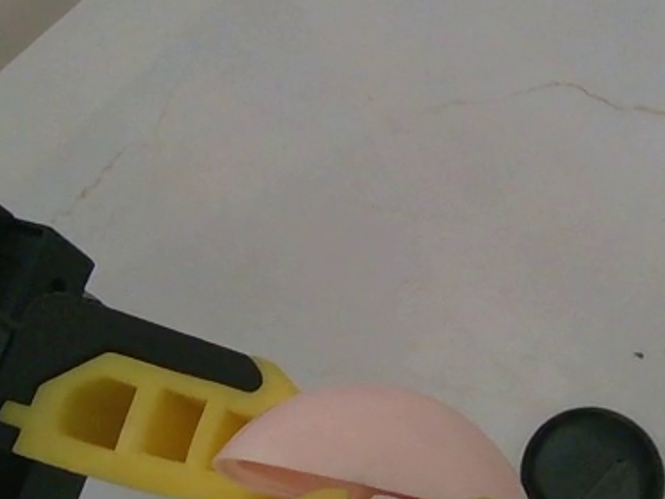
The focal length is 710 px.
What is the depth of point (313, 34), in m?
0.440
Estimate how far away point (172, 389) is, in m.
0.115
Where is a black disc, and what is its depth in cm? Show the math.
Position in the image: (596, 471)
Opposite edges: (528, 445), (662, 496)
Span in pixels = sqrt((662 - 528)^2 + (496 - 445)^2) = 143 px
True span: about 4.8 cm
Depth = focal length * true span / span in pixels = 710 * 4.8 / 143 = 23.8 cm
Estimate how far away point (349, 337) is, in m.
0.322
